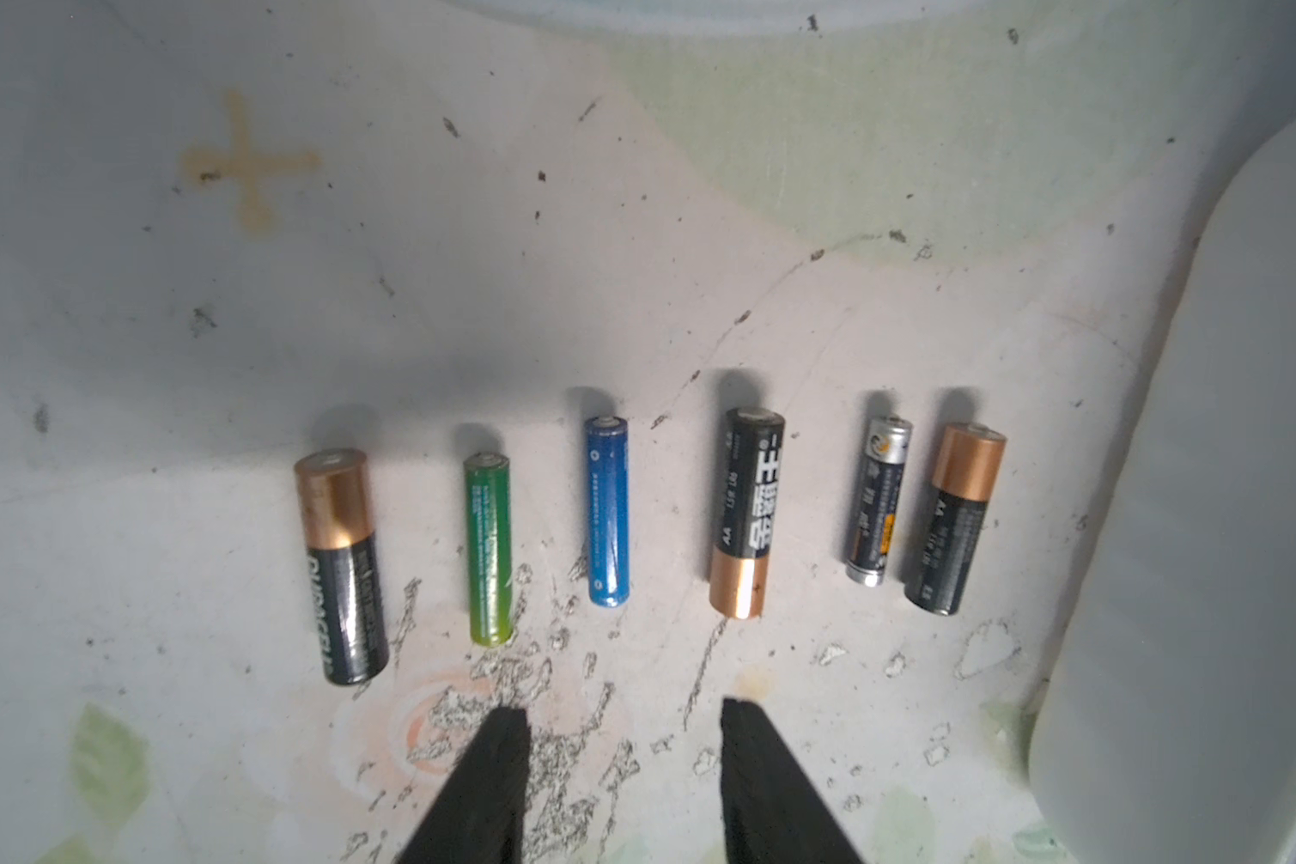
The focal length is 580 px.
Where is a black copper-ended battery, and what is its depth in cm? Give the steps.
Position in the image: (346, 590)
Edges: (328, 450), (356, 682)
Size in the image = √((356 - 328)² + (682 - 450)²) = 234 px
True size ≈ 4.9 cm
Depth = focal length × true size / size in the image = 580 × 4.9 / 234 = 12.1 cm
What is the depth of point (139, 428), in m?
0.120
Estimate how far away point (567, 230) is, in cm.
12.6
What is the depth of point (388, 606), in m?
0.141
